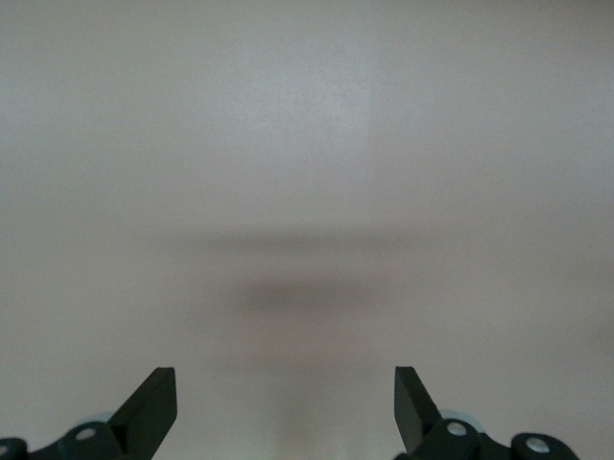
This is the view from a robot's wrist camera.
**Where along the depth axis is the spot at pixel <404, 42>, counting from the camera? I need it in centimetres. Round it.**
In this image, the depth of the spot at pixel <404, 42> is roughly 51 centimetres.

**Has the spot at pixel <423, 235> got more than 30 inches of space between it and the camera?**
no

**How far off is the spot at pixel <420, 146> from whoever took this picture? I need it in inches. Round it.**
From the lens, the spot at pixel <420, 146> is about 21 inches away.

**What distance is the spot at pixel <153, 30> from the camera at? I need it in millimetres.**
Seen from the camera, the spot at pixel <153, 30> lies at a depth of 510 millimetres.

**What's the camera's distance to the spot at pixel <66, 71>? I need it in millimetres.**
The range from the camera to the spot at pixel <66, 71> is 522 millimetres.

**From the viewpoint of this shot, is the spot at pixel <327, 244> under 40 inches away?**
yes

